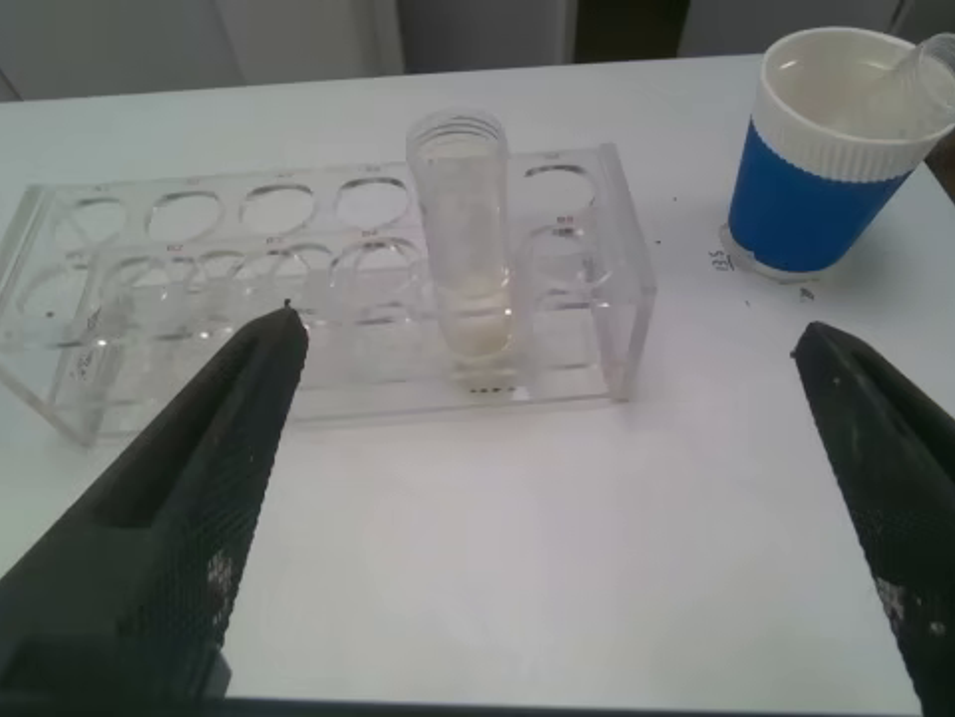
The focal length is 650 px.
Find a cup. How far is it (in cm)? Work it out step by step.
Position in the image: (822, 176)
Edges: (756, 94), (884, 204)
Size in pixels = √((884 - 756)² + (204 - 94)²) = 169 px
Physical size ≈ 7.2 cm
Distance from the camera = focal length × physical size / size in pixels = 650 × 7.2 / 169 = 27.7 cm
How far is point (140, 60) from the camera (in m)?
1.108
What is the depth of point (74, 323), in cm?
23.1
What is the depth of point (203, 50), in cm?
110.2
